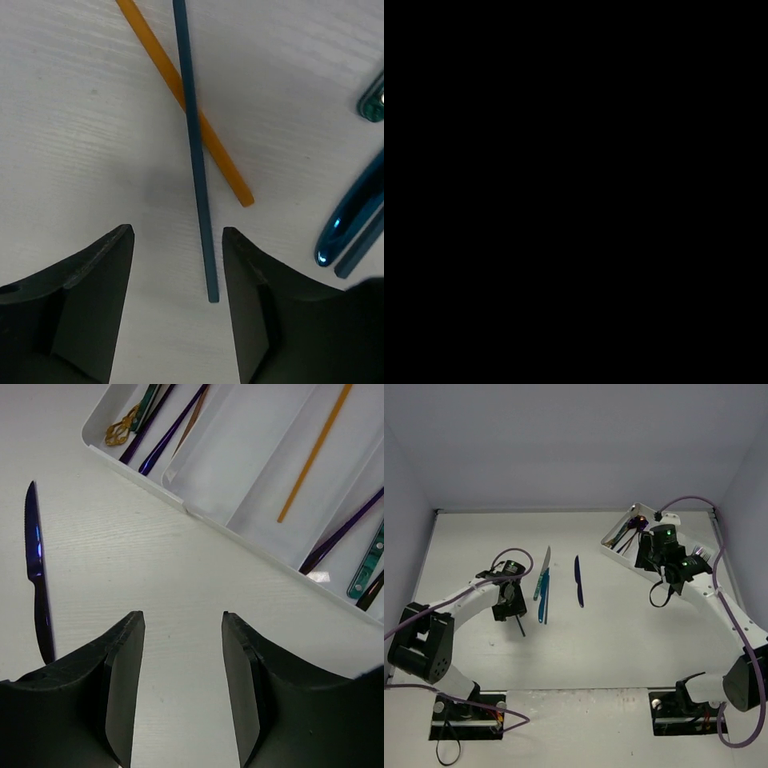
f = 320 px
Prompt: Does the TCP fall short of the white tray at 264,456 after 10cm along its heading? (Y/N)
Response: Y

Prompt: Which way to the white tray at 264,456 from the tool tip, left or right?
Response: Right

